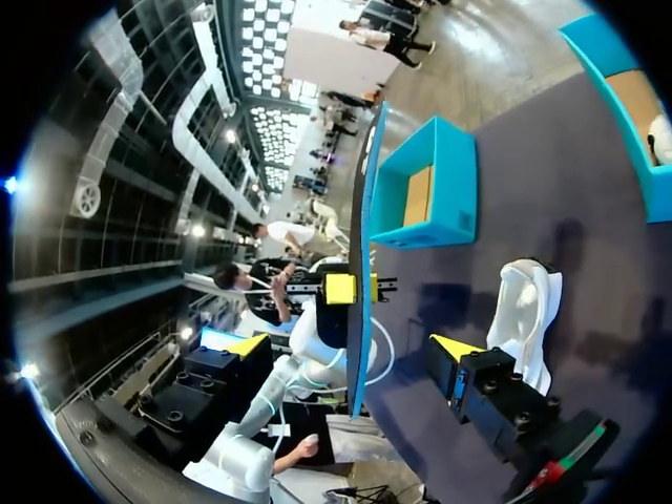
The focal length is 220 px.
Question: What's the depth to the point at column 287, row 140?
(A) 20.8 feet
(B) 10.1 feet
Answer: (A) 20.8 feet

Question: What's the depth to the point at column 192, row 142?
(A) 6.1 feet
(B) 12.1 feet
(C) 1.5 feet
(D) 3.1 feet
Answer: (B) 12.1 feet

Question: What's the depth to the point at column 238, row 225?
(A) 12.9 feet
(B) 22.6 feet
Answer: (B) 22.6 feet

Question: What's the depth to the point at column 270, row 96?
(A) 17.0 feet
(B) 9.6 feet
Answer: (A) 17.0 feet

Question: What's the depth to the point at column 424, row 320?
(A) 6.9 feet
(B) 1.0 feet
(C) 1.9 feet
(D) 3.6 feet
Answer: (C) 1.9 feet

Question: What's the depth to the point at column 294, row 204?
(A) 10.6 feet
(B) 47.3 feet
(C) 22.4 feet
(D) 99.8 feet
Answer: (C) 22.4 feet

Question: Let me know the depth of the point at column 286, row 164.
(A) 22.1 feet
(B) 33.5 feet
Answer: (A) 22.1 feet

